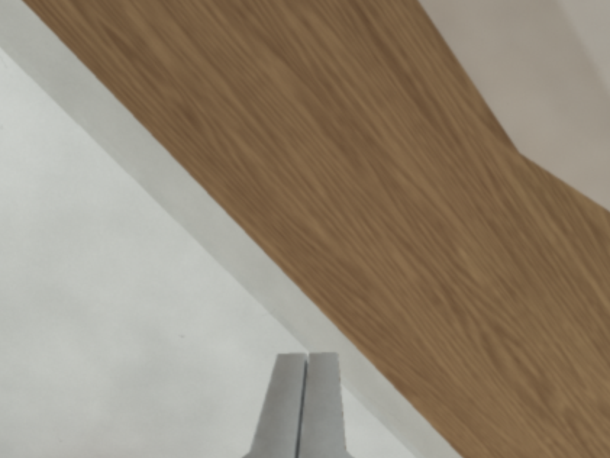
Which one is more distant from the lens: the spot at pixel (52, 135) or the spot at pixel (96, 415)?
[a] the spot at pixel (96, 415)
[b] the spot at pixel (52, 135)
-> a
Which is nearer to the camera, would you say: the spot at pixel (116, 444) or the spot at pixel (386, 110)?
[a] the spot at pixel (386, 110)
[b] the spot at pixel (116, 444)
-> b
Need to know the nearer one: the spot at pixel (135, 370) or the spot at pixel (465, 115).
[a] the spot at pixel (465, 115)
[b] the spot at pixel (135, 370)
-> b
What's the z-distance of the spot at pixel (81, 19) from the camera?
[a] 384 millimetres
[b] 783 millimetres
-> b
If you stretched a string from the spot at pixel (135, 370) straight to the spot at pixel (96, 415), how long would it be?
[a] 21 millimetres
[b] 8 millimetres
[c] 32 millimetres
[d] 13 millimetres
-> c
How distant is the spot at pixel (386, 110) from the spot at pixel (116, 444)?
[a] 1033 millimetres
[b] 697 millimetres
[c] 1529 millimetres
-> b
